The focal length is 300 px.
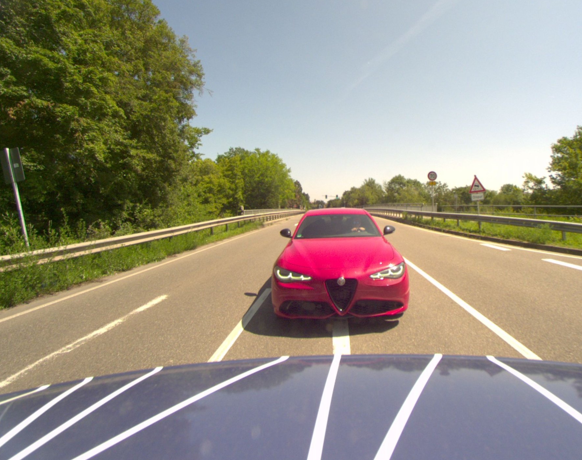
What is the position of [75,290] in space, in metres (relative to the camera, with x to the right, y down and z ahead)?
(-4.27, 1.19, 6.98)

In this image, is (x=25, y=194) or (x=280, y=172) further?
(x=280, y=172)

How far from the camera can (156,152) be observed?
15.9 metres

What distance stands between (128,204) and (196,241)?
460cm

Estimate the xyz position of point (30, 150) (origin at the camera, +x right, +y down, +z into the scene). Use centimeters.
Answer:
(-748, -240, 994)

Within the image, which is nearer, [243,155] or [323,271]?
[323,271]

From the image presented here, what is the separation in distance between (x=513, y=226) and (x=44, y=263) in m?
13.3

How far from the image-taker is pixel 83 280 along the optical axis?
7285 millimetres

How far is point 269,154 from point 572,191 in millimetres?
62739

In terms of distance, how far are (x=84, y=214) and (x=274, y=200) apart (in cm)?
5420

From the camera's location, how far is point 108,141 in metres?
11.9

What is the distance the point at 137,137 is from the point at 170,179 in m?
2.44

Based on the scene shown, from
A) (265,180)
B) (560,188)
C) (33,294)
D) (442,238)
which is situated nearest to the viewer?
(33,294)

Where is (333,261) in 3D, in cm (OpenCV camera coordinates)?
(58, 41, 391)

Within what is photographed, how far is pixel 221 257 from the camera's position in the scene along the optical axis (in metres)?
10.5

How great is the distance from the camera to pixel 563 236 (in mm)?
8157

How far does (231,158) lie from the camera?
7512 centimetres

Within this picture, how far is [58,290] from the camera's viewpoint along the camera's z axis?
21.5ft

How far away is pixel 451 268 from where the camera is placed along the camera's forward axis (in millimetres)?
6847

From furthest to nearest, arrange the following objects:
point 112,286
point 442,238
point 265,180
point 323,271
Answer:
point 265,180, point 442,238, point 112,286, point 323,271

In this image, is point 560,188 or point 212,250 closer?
point 212,250

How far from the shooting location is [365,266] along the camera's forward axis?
12.4ft

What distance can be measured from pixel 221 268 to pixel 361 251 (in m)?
5.20
